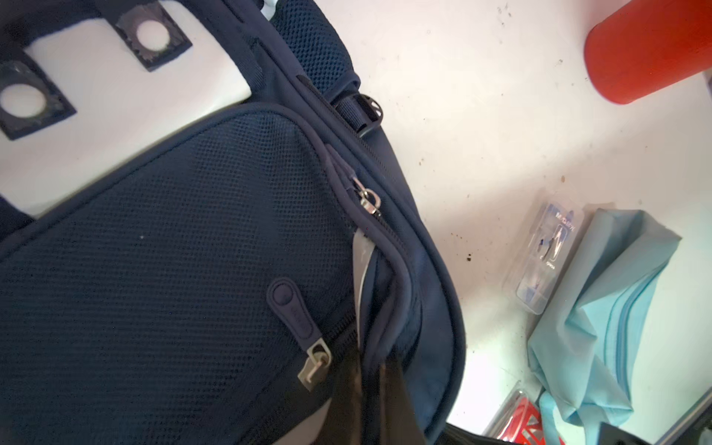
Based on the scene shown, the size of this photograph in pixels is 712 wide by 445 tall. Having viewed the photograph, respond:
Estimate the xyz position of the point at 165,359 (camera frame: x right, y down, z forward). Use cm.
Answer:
(-8.3, 5.7, 10.8)

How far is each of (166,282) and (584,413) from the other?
13.46 inches

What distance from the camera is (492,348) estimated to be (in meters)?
0.262

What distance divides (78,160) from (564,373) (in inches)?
14.47

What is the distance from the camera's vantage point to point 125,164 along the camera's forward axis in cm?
11.3

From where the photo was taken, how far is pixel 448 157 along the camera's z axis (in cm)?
26.6

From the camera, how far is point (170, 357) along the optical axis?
10.8 cm

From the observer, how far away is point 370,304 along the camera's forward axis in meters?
0.099

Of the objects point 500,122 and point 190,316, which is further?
point 500,122

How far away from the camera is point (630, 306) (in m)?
0.271

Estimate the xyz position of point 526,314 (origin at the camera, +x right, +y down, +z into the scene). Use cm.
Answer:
(18.8, 9.8, 27.5)

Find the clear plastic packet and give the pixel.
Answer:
(547, 258)

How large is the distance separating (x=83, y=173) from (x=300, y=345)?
4.66 inches

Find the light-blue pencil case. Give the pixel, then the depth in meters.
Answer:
(616,308), 0.268 meters

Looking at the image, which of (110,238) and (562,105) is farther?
(562,105)

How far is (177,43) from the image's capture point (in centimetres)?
12.3

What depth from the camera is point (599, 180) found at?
12.18 inches

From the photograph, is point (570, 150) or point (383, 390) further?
point (570, 150)
